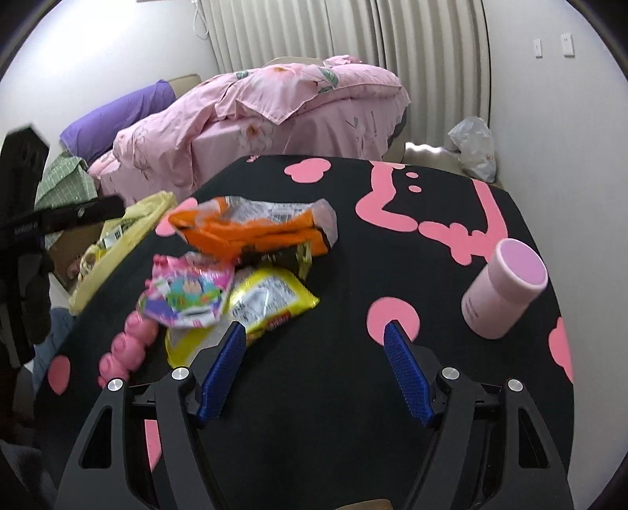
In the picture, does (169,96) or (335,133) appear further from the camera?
(169,96)

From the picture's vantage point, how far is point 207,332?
15.5 cm

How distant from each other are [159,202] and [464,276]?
49.4 cm

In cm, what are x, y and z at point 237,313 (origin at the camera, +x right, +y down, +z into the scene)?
(-5.5, 3.5, 16.5)

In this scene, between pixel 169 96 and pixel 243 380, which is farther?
pixel 169 96

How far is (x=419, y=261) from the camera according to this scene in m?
0.217

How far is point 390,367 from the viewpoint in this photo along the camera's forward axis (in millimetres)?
151

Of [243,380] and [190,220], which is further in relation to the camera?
[190,220]

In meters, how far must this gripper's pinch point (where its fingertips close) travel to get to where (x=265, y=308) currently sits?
0.053

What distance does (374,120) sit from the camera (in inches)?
25.11

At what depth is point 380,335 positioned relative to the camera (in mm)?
169

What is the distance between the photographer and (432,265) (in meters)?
0.213

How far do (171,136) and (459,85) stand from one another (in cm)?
205.6

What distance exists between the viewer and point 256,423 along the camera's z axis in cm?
13.0

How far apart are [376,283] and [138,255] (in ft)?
0.951

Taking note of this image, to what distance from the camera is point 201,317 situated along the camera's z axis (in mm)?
149

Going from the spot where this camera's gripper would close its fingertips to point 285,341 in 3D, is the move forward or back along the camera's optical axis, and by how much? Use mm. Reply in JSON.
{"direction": "forward", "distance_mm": 43}

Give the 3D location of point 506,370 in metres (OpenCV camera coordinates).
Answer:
(0.149, 0.083, 0.130)

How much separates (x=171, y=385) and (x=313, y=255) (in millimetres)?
170

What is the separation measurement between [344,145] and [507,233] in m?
0.388

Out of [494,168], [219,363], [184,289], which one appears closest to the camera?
[219,363]

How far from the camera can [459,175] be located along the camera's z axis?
336 mm

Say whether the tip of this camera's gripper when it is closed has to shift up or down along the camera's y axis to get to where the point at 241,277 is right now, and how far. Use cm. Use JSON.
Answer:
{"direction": "up", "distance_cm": 2.5}

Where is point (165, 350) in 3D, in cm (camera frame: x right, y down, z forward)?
(-12.4, 7.2, 16.6)

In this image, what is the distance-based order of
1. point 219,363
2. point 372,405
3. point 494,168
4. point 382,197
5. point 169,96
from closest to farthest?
point 219,363 < point 372,405 < point 382,197 < point 494,168 < point 169,96

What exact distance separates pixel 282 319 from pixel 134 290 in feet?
0.601

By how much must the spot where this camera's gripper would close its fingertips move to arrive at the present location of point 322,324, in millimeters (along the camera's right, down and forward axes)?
(5, 10, 52)
